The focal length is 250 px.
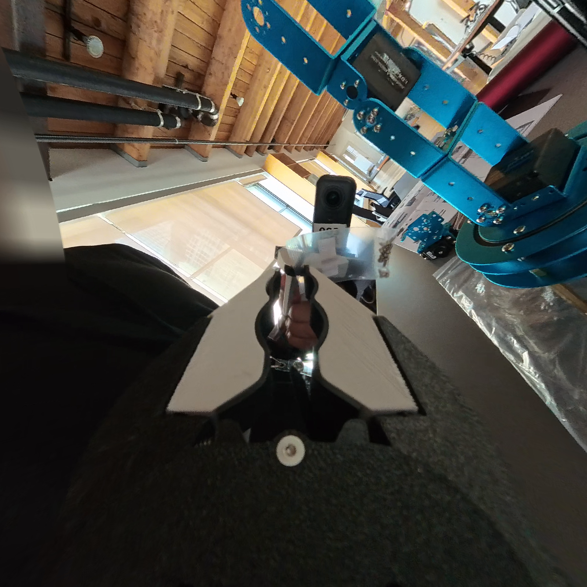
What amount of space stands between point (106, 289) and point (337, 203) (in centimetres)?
28.0

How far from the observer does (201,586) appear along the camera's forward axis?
0.119 ft

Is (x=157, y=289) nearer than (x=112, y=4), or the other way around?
(x=157, y=289)

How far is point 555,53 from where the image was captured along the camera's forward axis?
41.4cm

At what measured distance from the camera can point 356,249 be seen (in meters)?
0.135

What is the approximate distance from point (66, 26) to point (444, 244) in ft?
9.045

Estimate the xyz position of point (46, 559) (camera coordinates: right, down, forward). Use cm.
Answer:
(-4.2, 4.5, 4.1)

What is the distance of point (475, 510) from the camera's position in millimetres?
43

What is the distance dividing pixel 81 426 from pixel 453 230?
1.680ft

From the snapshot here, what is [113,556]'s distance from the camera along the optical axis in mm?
39

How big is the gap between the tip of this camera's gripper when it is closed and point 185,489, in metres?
0.120

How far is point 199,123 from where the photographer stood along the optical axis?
3340 millimetres

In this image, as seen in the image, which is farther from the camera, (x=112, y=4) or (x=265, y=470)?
(x=112, y=4)

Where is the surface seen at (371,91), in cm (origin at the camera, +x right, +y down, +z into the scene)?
(4.8, -12.3, 14.9)

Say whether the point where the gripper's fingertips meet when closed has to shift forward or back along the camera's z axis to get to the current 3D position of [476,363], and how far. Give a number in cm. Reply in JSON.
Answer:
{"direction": "forward", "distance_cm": 6.4}

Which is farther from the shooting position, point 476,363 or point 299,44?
point 476,363

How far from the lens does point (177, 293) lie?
33.5cm

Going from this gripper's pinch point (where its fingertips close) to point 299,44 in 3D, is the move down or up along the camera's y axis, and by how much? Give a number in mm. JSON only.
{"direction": "up", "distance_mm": 122}

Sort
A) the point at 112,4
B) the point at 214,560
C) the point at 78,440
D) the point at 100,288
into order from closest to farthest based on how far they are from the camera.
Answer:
the point at 214,560 → the point at 78,440 → the point at 100,288 → the point at 112,4

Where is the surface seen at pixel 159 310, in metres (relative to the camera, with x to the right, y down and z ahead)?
(-0.165, 0.021, 0.303)

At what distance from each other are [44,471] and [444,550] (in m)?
0.279

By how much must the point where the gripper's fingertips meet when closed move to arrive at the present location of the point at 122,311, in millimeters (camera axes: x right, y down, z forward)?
(-192, 35, 125)

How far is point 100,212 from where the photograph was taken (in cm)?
198.2

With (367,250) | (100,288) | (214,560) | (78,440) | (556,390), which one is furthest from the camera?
(100,288)

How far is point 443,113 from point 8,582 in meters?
0.377

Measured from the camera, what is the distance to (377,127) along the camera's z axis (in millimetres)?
149

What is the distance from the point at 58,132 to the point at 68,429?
2868 millimetres
